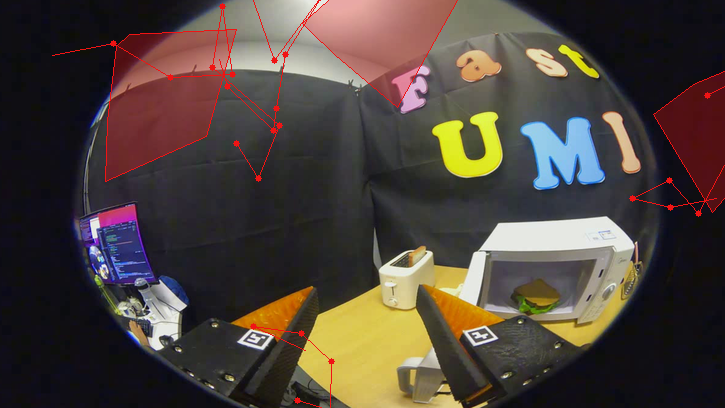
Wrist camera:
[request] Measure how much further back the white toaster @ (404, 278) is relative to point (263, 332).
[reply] About 0.443 metres
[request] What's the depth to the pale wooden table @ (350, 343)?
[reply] About 0.416 metres
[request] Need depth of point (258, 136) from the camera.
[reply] About 0.797 metres
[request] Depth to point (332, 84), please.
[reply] About 1.053 metres
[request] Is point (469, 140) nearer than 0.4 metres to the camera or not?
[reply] No
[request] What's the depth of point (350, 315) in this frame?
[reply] About 0.569 metres
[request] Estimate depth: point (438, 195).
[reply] About 0.886 metres
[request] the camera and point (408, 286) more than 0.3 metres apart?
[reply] Yes
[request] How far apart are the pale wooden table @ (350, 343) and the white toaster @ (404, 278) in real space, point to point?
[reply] About 0.270 metres
